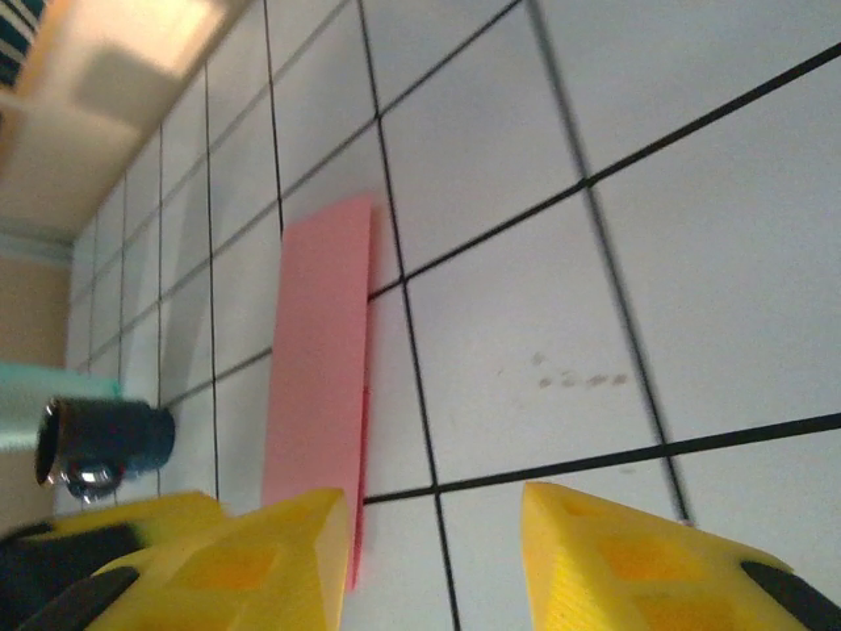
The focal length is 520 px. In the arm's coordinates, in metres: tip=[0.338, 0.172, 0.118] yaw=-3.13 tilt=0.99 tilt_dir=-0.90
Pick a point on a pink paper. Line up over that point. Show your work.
Pink paper: pixel (317, 391)
Spot straight below the gripper: (653, 485)
Offset right in the image ≈ -0.177 m
Offset up in the image ≈ 0.048 m
Image right, in the arm's axes = (cos(yaw), sin(yaw)) = (cos(-3.13), sin(-3.13)) = (-1.000, -0.012)
Image up, in the arm's axes = (-sin(yaw), cos(yaw)) = (0.012, -1.000)
Move = offset right * image right + offset up * image up = -0.177 * (-1.000, -0.012) + 0.048 * (0.012, -1.000) = (0.178, -0.046) m
Target = tip + move = (0.338, 0.172) + (0.178, -0.046) = (0.516, 0.126) m
Length of the move = sqrt(0.178^2 + (-0.046)^2) = 0.184 m
Lined up before the move (within 0.02 m)? 0.184 >= 0.02, so no
